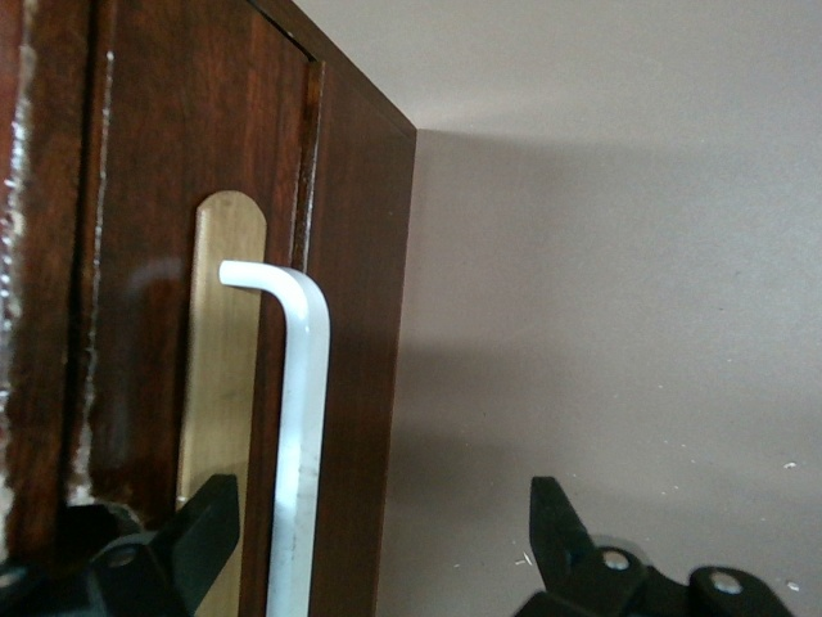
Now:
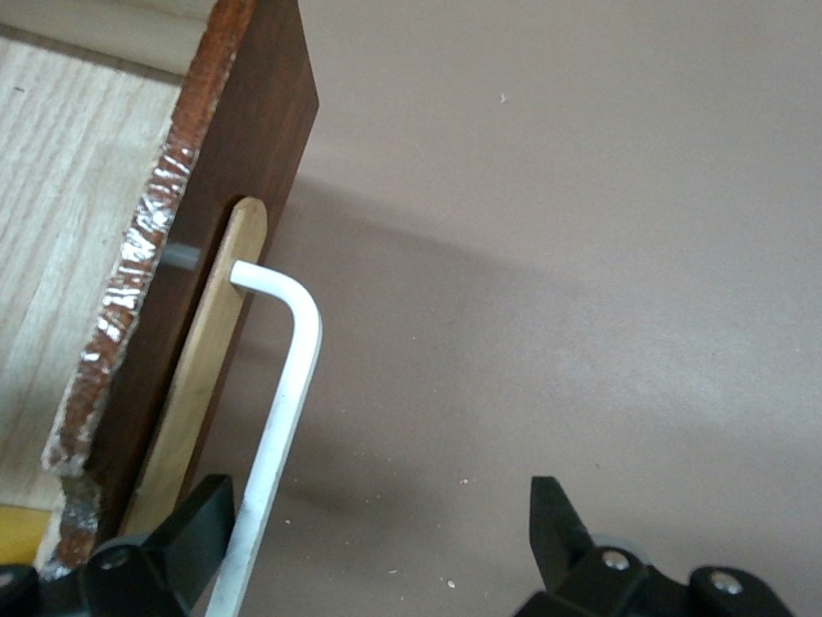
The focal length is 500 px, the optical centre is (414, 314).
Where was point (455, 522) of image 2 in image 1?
[787, 515]
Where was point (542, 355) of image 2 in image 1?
out of view
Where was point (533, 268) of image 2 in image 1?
out of view
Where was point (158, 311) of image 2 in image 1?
moved
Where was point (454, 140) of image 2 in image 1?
[701, 37]
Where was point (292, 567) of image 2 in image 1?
hidden
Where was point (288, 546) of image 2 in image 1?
hidden
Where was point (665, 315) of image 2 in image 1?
out of view
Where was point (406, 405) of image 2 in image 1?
[695, 382]
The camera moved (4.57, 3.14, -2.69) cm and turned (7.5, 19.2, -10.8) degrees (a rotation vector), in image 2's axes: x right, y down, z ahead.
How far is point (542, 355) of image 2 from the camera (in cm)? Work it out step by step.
In image 1: out of view, so can't triangulate
Depth ≈ 29.9 cm
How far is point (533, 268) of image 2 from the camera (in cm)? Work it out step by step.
In image 1: out of view, so can't triangulate
Depth ≈ 30.8 cm
